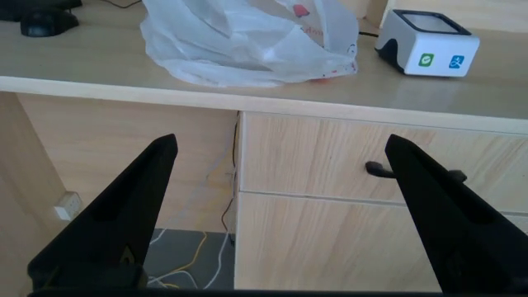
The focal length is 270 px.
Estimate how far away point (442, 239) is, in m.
0.087
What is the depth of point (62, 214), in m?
1.078
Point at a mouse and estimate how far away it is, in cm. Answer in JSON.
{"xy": [46, 21], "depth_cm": 40.1}
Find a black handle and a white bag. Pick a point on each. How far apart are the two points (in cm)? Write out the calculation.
Black handle: pixel (374, 168), depth ≈ 33.9 cm
White bag: pixel (281, 54), depth ≈ 24.1 cm
Gap across the image ≈ 16.5 cm
Depth gap = 33.9 - 24.1 = 9.8 cm
Straight-line distance = √(gap across the image² + depth gap²) = √(16.5² + 9.8²) = 19.2 cm
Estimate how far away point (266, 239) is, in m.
0.455
